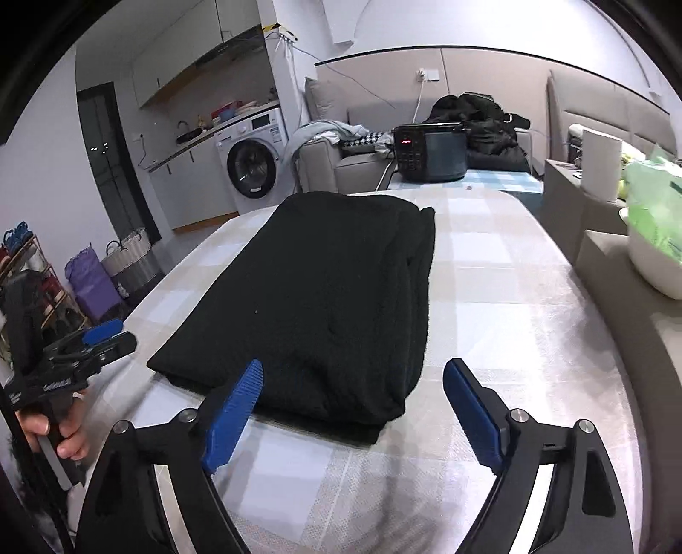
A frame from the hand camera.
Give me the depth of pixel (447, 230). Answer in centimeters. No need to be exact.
It's 37 centimeters away.

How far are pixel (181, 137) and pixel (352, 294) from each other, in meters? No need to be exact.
About 3.12 meters.

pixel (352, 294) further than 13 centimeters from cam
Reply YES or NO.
YES

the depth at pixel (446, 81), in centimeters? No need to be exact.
That's 164 centimeters.

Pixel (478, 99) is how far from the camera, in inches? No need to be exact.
53 inches, roughly.

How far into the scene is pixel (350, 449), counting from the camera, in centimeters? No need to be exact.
I'd estimate 16 centimeters.

